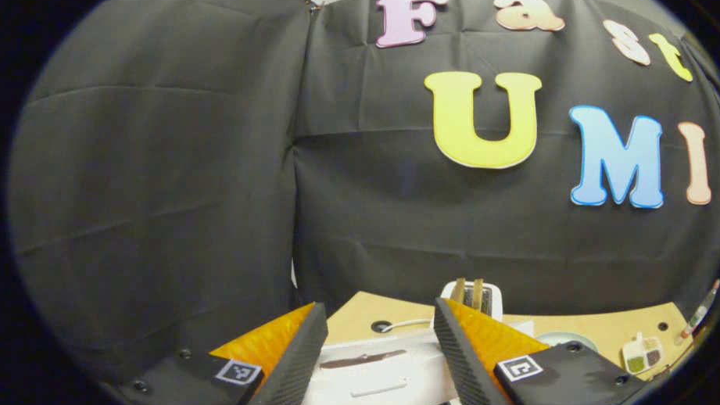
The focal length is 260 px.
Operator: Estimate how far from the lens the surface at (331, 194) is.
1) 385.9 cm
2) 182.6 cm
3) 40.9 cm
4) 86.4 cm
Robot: 4
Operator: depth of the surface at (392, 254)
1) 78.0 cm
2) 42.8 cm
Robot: 1
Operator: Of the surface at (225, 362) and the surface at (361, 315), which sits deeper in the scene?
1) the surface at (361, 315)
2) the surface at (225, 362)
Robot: 1
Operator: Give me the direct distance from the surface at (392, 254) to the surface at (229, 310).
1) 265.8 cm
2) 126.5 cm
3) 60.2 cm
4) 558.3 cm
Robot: 3
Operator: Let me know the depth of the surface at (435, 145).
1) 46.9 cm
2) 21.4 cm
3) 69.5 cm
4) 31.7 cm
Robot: 3
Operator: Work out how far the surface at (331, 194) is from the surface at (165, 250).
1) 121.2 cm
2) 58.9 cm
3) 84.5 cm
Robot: 2
